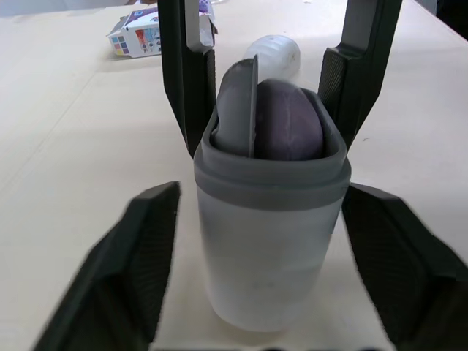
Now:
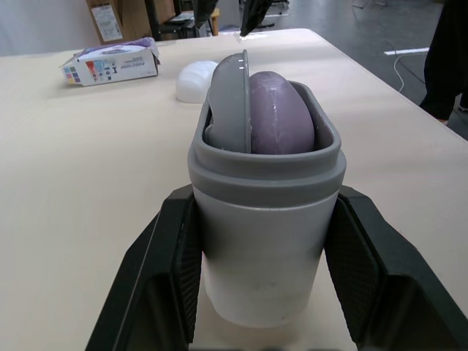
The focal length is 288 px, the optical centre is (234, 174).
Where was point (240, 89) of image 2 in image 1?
moved
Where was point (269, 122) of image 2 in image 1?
moved
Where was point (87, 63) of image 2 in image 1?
[137, 31]
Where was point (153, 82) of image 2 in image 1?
hidden
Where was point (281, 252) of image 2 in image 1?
moved
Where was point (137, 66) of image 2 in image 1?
hidden
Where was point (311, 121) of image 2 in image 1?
on the gripper
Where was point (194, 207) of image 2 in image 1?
on the gripper
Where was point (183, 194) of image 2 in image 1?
on the gripper
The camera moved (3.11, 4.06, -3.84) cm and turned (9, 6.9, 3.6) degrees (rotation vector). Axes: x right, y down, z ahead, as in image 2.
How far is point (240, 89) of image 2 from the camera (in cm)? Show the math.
Match in image 1: it moved, so can't triangulate
Depth by eye ~ 7.6 cm
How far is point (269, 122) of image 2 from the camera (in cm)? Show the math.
Match in image 1: it moved, so can't triangulate
Depth by eye ~ 7.4 cm
